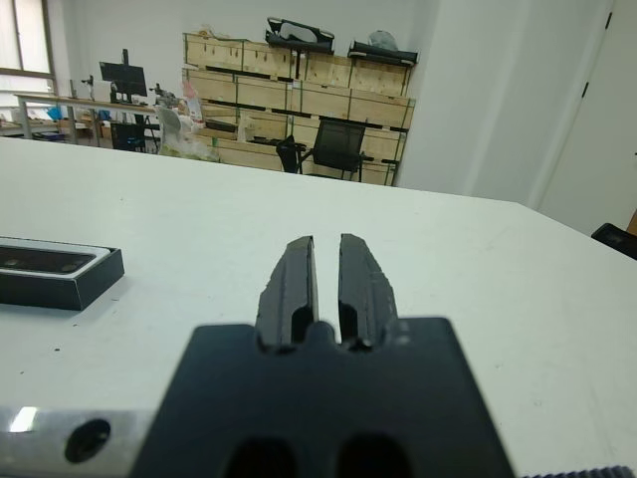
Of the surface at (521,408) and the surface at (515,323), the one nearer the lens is the surface at (521,408).
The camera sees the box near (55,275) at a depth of 17.4 cm.
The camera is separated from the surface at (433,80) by 251.0 cm.
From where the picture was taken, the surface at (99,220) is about 31.1 cm away.
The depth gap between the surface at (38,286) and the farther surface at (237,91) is 263.2 cm.
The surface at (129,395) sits 13.2 cm from the camera.
